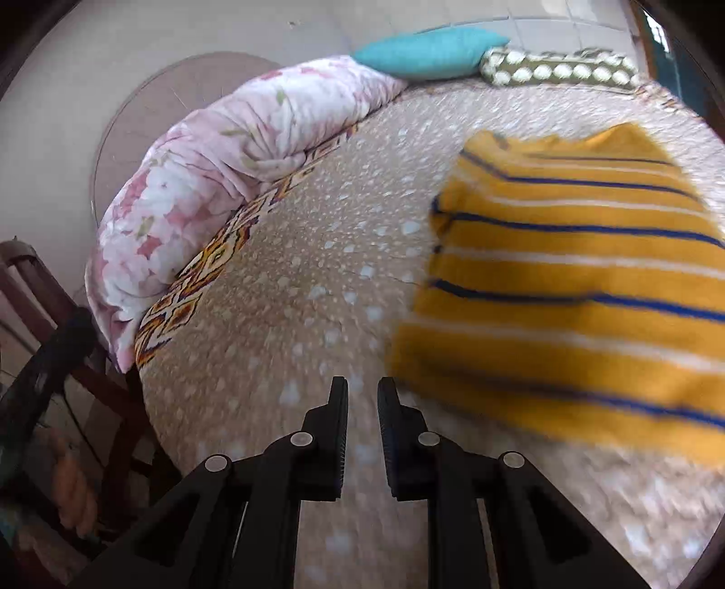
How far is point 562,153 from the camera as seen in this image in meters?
0.20

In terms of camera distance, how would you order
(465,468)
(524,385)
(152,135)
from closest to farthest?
1. (465,468)
2. (524,385)
3. (152,135)

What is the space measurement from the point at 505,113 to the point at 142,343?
28.64 inches

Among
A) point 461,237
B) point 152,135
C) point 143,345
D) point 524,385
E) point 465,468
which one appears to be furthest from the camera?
point 152,135

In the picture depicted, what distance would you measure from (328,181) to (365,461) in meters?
0.39

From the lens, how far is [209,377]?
0.24m

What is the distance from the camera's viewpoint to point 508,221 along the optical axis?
0.17 m

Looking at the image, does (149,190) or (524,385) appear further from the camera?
(149,190)

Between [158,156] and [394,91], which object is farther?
[394,91]

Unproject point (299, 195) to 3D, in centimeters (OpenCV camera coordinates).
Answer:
(-9.4, -18.5, 40.9)

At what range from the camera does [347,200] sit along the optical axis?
324mm

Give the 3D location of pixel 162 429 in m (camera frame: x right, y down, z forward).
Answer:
(-0.212, 0.127, 0.226)

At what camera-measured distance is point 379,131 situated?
46.9 cm

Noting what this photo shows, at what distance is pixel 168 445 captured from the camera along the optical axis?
208 mm

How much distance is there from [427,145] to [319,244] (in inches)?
8.73

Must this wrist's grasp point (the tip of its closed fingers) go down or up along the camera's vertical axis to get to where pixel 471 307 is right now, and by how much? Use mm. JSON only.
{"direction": "up", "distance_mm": 39}

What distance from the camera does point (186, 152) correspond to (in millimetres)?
414

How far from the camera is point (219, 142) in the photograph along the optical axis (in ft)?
1.38

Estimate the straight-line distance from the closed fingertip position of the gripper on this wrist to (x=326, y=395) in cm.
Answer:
5.2

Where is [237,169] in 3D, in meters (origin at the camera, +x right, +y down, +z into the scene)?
(-0.244, -0.286, 0.471)

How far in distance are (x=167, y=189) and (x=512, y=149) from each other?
0.58 metres

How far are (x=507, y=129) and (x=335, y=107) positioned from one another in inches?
16.68

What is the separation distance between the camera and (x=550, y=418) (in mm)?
98

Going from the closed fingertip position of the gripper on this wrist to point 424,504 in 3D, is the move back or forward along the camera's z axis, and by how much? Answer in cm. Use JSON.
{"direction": "back", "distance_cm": 2.1}

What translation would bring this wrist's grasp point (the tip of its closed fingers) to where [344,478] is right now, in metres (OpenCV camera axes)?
(-0.009, 0.055, 0.004)

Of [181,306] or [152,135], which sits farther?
[152,135]

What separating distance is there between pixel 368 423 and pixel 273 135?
57.3 cm
